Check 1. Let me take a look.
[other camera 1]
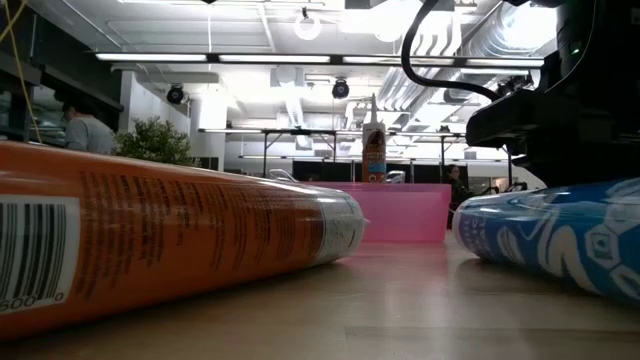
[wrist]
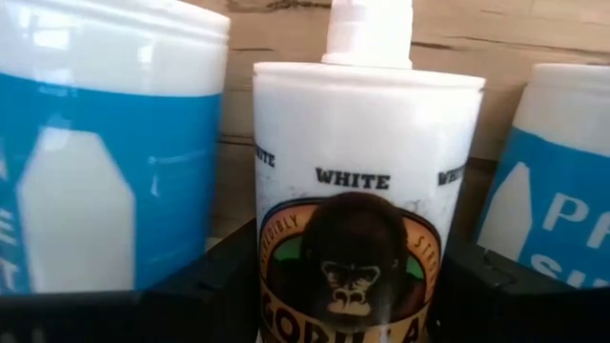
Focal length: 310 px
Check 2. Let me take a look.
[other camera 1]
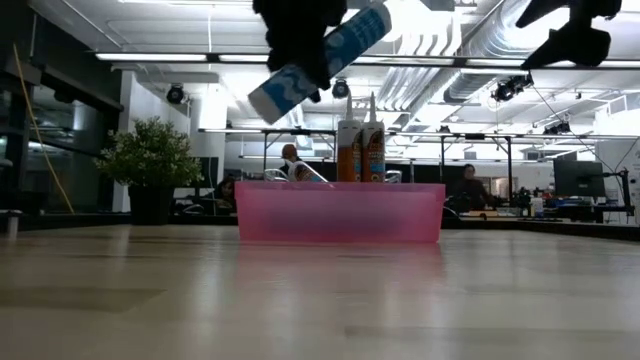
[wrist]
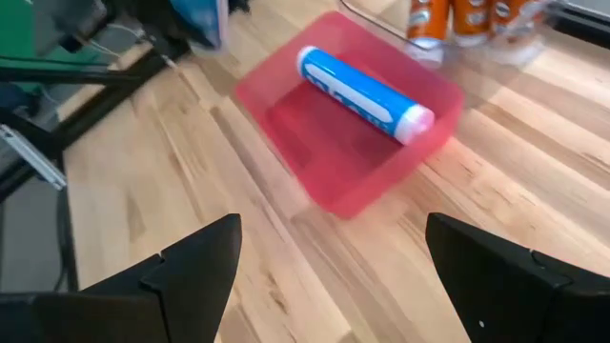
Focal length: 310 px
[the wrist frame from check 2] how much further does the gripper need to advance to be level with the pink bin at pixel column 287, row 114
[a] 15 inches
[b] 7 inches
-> a
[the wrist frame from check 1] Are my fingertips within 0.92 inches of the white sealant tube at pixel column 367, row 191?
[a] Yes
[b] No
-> b
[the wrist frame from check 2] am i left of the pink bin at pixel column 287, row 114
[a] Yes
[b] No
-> b
